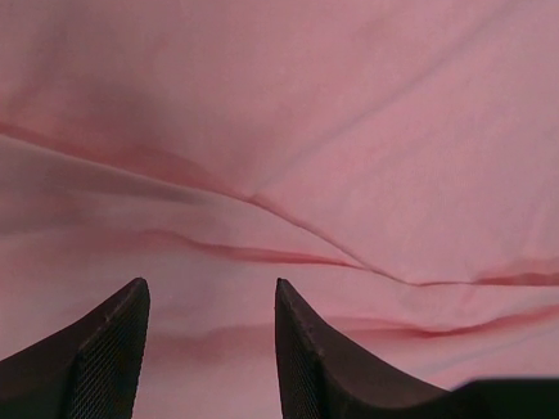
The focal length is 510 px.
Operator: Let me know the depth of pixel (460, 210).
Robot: 0.254 m.
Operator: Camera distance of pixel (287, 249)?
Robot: 0.206 m.
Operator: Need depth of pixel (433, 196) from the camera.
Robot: 0.240 m.
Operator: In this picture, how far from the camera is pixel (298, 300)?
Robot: 0.129 m.
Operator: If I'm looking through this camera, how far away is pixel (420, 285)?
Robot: 0.260 m.
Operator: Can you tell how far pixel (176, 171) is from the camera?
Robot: 0.170 m.
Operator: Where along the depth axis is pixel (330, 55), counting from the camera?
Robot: 0.185 m.
